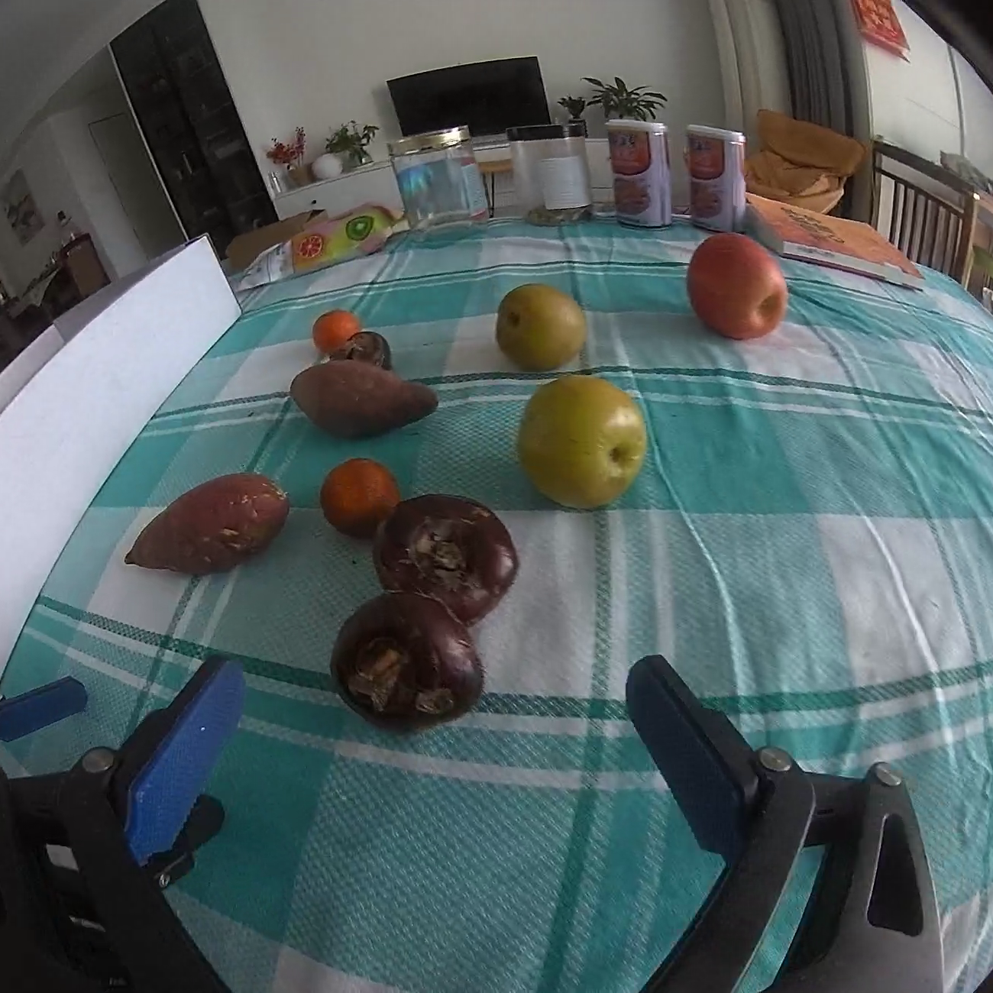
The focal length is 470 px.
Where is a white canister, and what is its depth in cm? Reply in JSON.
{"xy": [653, 195], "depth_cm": 34.9}
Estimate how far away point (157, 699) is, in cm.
16.6
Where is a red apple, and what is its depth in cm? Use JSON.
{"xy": [738, 287], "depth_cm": 19.8}
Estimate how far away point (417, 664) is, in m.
0.121
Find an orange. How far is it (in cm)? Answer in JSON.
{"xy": [360, 494], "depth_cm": 18.0}
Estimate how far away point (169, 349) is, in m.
0.341
